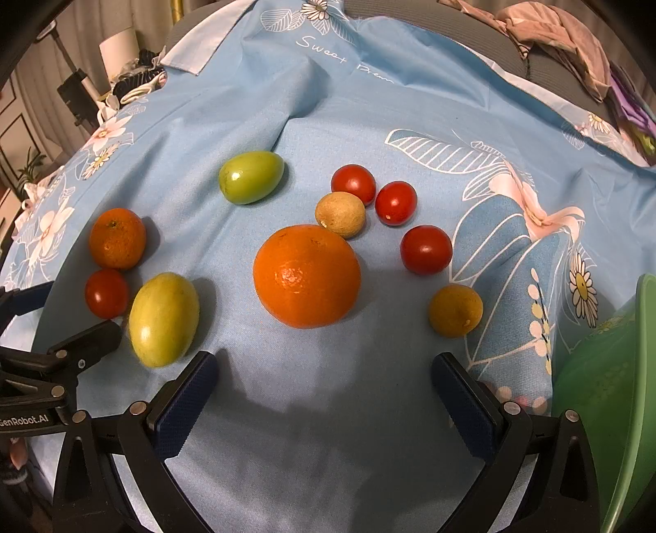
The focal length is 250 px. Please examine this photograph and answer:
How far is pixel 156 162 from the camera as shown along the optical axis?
0.156 m

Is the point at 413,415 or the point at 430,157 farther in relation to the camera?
the point at 430,157

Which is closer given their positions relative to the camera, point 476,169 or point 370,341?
point 370,341

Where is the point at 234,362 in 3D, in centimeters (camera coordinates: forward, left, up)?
(10.9, 4.4, -3.8)

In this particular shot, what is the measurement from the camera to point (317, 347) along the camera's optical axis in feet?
0.374

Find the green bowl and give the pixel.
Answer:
(607, 381)

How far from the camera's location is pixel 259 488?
77mm

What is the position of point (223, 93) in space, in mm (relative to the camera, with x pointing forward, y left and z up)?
(257, 144, 260)

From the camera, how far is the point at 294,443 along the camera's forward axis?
91mm

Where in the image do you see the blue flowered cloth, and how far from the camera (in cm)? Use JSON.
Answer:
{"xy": [328, 410], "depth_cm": 9.9}

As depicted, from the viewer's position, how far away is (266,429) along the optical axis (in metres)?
0.093

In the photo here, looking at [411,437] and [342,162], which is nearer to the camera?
[411,437]

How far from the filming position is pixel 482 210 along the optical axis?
0.135 metres

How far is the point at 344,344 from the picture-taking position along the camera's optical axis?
0.115 metres

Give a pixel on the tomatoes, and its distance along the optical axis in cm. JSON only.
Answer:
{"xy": [395, 203], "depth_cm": 13.5}

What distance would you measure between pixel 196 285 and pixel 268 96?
0.625ft

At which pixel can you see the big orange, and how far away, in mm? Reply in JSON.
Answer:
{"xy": [306, 276], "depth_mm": 89}

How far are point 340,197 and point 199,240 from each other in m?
0.089

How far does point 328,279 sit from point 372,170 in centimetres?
10.3

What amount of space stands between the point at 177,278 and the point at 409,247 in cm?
11.5

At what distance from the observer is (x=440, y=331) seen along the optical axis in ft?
0.358
